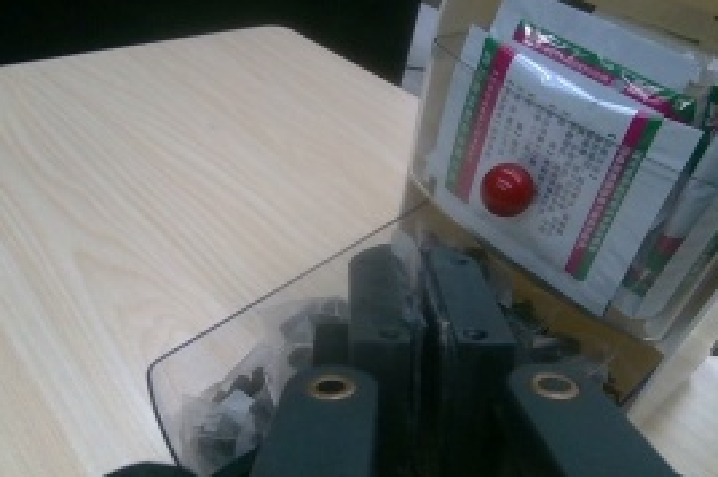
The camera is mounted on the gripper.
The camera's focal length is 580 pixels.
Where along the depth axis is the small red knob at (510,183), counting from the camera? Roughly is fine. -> 7 in
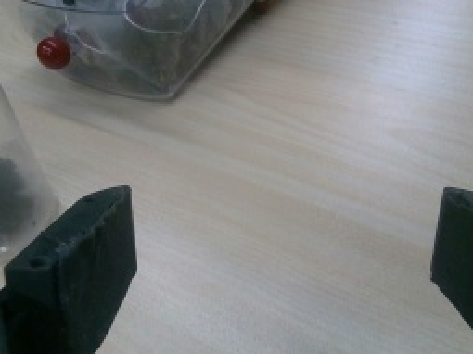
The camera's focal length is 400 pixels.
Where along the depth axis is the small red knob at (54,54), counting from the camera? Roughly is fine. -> 9 in
